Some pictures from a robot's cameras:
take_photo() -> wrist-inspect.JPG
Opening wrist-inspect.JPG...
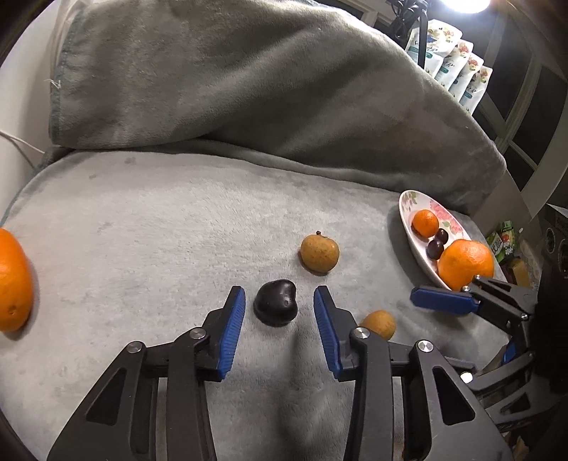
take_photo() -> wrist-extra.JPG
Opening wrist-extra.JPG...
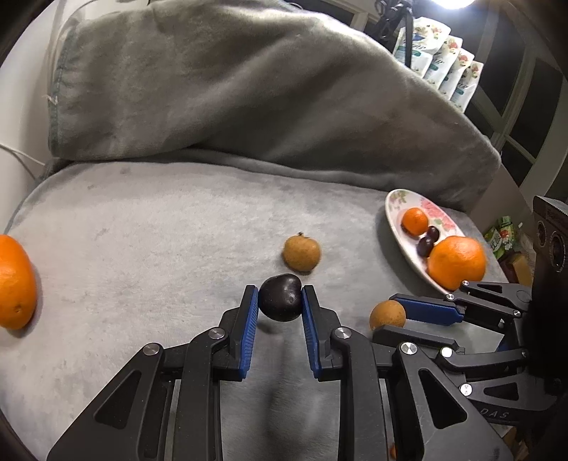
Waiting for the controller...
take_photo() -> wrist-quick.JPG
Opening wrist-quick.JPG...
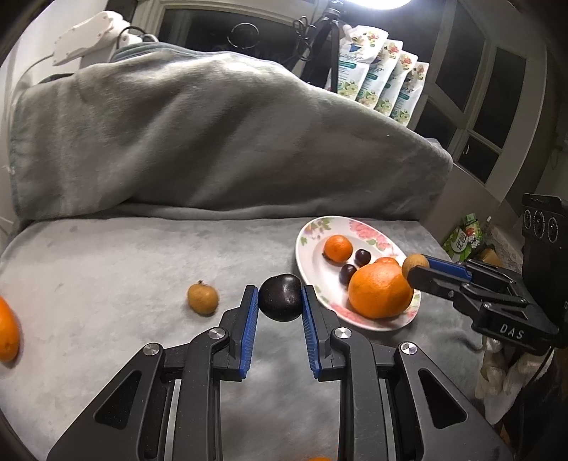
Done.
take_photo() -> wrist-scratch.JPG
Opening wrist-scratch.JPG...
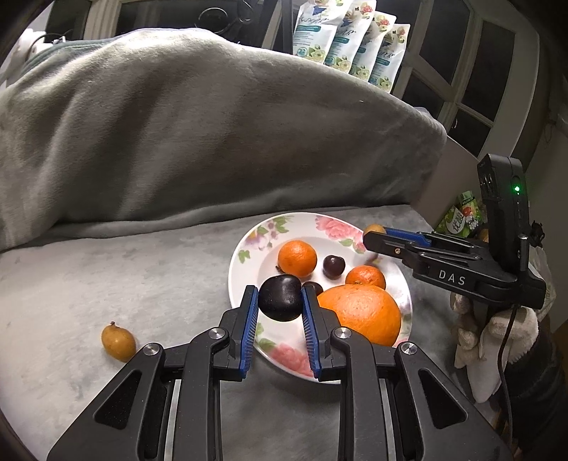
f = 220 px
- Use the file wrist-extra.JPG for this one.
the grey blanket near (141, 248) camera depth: 0.143 m
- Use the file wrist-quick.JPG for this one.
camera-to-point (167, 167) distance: 0.222 m
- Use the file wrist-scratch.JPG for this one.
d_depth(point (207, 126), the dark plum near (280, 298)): 0.061 m
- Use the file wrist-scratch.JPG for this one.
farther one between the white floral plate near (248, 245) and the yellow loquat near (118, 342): the white floral plate
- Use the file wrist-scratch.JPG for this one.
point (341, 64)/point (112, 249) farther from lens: point (341, 64)
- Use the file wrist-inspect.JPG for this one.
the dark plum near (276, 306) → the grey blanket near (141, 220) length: 0.119 m
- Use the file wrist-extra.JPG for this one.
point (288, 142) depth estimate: 0.252 m
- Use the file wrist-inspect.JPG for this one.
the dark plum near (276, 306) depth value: 0.119 m
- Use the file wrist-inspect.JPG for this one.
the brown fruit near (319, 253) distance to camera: 0.152 m
